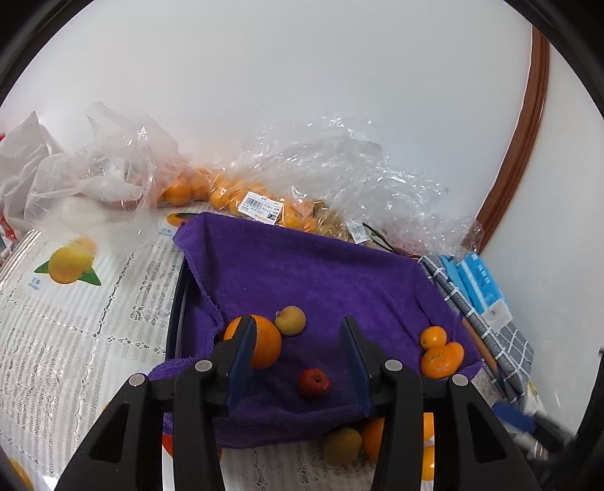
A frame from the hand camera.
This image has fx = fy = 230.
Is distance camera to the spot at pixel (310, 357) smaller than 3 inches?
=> Nope
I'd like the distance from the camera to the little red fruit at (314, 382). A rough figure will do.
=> 15 centimetres
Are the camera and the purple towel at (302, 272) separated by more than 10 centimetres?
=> Yep
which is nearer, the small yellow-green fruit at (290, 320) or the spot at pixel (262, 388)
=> The spot at pixel (262, 388)
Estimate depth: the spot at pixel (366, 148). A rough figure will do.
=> 40 centimetres
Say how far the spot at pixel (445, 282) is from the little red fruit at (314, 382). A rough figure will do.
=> 28 centimetres
